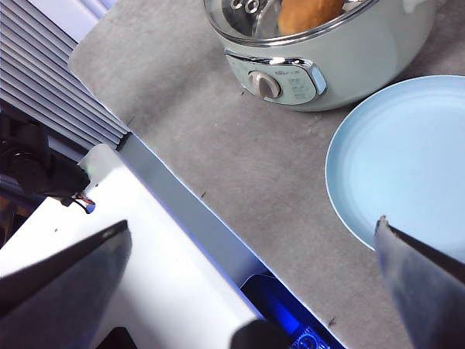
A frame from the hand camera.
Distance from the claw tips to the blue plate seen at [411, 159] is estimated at 0.280m.
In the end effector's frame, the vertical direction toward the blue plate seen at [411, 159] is down.
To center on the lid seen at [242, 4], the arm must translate left.
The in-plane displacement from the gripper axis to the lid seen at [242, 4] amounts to 0.014m to the left and 0.097m up.
